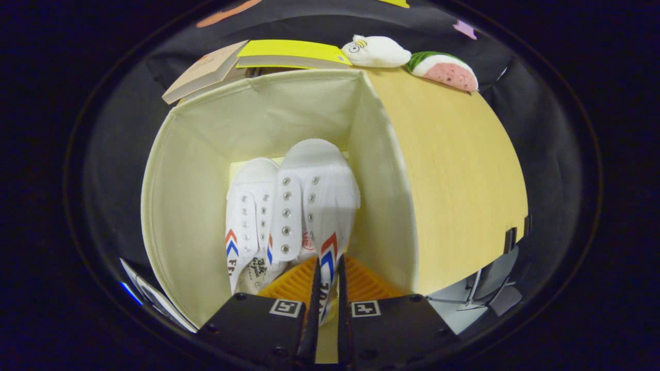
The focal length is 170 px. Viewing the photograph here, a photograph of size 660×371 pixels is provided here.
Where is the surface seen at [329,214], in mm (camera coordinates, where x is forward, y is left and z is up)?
(133, 5, -23)

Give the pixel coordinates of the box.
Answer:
(185, 205)

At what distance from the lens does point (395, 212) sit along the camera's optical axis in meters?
0.099

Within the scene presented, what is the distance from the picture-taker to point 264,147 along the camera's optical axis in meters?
0.193

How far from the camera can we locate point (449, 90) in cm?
35.5

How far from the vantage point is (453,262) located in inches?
8.96

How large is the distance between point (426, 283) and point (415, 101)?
0.464 m

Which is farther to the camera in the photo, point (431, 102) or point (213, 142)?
point (431, 102)

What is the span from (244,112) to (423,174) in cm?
29.5

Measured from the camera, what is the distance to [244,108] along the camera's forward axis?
12.0 centimetres

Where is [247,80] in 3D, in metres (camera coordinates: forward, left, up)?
(0.087, 0.068, 0.098)

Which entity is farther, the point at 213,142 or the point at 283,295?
the point at 213,142

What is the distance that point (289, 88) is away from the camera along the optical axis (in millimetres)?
109

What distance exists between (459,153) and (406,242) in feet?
1.116

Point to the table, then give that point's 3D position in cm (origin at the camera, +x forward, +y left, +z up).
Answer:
(454, 170), at (27.7, -24.9, 4.6)

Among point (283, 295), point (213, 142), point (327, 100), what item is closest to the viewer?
point (283, 295)

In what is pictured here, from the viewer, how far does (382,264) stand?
4.70 inches

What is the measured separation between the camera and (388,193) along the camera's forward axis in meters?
0.107

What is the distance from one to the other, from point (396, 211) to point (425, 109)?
0.376 m
